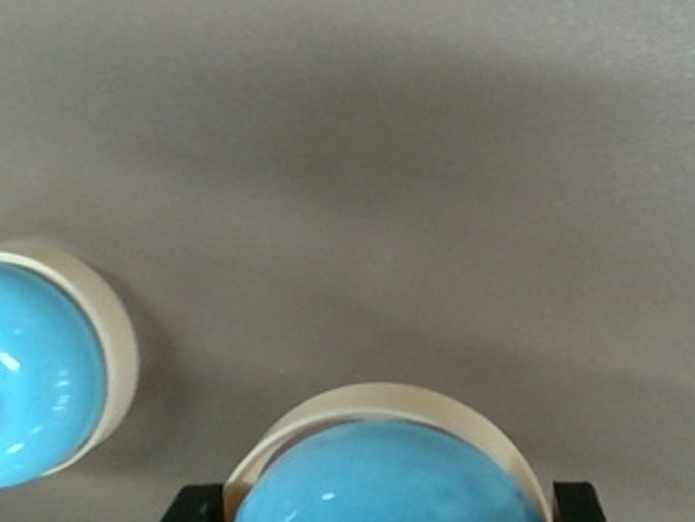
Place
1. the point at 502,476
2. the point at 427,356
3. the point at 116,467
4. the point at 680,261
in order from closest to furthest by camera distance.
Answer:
the point at 502,476 < the point at 680,261 < the point at 427,356 < the point at 116,467

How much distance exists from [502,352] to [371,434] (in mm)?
77

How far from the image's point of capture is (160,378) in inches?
9.66

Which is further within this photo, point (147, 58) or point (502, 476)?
point (147, 58)

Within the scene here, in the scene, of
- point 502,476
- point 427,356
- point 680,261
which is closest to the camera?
point 502,476

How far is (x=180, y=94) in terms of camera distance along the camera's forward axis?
0.742 ft

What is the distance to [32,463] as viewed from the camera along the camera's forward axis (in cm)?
22.7

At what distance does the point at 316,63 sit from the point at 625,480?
5.17 inches

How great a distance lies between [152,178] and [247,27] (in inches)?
1.88

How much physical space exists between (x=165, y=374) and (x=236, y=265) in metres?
0.04

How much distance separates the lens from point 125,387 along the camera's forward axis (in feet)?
0.80

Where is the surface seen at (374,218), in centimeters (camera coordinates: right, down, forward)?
(0.7, -1.1, 21.9)

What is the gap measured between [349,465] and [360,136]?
3.80 inches

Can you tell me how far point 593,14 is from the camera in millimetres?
195

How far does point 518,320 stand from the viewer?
215mm

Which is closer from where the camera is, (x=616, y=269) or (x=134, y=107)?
(x=616, y=269)

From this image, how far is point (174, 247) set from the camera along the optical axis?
23.6cm

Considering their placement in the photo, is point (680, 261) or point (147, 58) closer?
point (680, 261)

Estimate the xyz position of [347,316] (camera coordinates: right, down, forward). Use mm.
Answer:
(0, 14, 227)

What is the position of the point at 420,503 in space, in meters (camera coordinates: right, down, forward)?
(0.012, 0.038, 0.138)

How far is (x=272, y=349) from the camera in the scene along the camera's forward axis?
9.23 inches

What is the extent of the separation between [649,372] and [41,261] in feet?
0.53

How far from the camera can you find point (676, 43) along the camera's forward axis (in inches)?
7.52
